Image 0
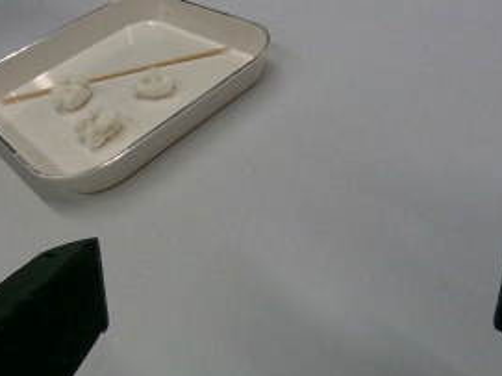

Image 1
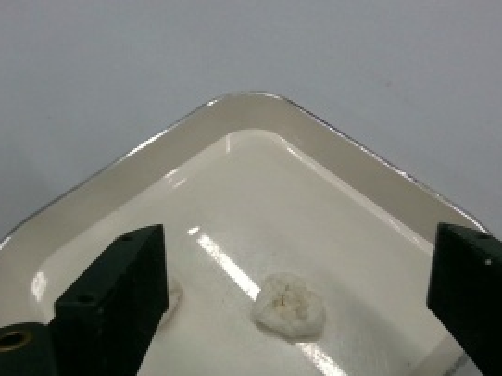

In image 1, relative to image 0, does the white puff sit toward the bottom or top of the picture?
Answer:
bottom
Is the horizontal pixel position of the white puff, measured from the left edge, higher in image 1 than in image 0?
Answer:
yes
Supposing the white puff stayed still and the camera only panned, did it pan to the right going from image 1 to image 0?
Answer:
yes
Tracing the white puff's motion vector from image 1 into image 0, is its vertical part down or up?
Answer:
up
